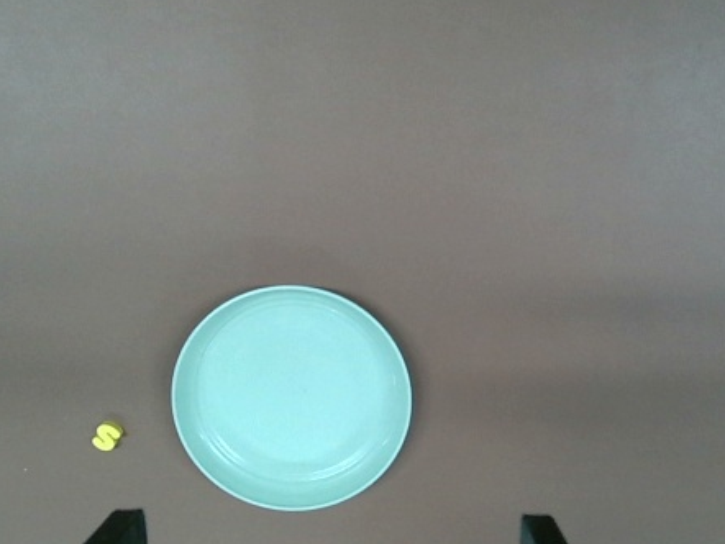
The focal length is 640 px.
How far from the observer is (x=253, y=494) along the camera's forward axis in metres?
0.541

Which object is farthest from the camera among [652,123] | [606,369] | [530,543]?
[606,369]

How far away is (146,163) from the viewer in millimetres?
512

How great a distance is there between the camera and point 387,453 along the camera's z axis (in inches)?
20.86

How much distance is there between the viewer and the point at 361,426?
1.780 ft

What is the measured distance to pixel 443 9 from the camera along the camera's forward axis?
486 millimetres

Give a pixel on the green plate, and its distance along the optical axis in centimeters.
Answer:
(294, 397), 54.2 centimeters

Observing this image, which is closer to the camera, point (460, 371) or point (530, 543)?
point (530, 543)

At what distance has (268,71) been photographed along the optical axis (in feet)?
1.632

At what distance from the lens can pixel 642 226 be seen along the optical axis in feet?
1.681

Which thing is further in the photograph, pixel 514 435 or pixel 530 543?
pixel 514 435

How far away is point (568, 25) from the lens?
487 mm

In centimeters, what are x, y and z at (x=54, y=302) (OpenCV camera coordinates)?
(-25.7, 2.6, 53.6)

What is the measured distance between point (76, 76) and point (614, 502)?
57.8 centimetres

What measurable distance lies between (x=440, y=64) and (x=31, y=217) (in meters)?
0.349

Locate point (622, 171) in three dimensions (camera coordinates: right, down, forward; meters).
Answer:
(0.209, -0.081, 0.505)

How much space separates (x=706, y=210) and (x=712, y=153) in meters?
0.046

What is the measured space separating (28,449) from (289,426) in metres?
0.234
